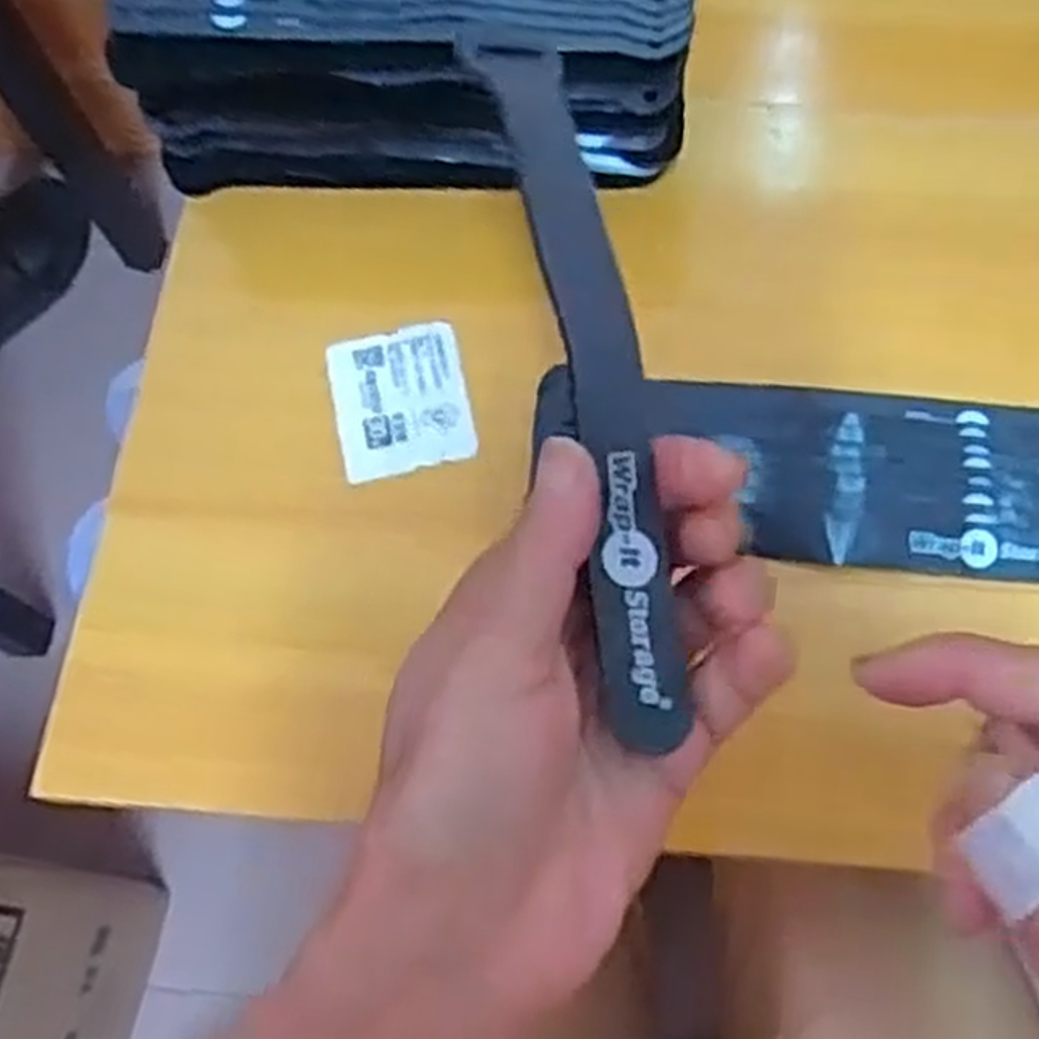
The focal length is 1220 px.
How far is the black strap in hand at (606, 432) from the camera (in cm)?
29.2
